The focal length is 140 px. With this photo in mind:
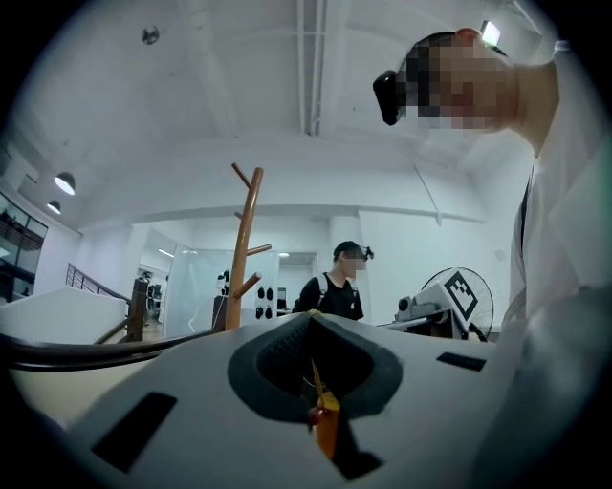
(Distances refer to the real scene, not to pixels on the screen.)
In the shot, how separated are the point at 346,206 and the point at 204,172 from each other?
1930 millimetres

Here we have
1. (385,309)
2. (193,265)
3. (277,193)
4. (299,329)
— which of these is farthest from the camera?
(193,265)

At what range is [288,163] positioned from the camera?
161.3 cm

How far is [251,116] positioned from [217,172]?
40.31 inches

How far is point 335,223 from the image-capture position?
281.1 cm

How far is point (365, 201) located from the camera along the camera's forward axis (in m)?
1.399

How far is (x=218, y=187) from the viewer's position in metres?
1.511

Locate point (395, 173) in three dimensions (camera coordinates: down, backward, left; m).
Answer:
(-0.879, -1.567, -1.121)

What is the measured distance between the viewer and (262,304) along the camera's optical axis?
2844mm

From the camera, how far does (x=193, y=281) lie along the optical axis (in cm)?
299.9

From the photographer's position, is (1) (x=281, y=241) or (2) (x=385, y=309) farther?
(1) (x=281, y=241)

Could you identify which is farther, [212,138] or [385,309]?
[212,138]

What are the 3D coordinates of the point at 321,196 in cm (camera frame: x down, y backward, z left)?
(-46.9, -142.2, -14.9)

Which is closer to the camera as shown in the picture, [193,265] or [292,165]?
[292,165]

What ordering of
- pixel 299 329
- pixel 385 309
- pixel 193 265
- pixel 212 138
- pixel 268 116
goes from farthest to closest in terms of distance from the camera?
1. pixel 193 265
2. pixel 212 138
3. pixel 268 116
4. pixel 385 309
5. pixel 299 329

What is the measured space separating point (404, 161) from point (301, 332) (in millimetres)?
2424

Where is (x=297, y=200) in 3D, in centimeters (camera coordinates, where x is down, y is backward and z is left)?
(-42.3, -140.6, 9.2)

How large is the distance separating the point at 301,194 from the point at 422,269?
4.674ft

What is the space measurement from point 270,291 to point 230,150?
2706 mm

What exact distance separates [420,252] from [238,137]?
2.950 m

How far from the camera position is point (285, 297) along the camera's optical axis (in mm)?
3876

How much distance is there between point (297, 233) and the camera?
3480 mm

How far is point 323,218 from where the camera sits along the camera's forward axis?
363.9cm
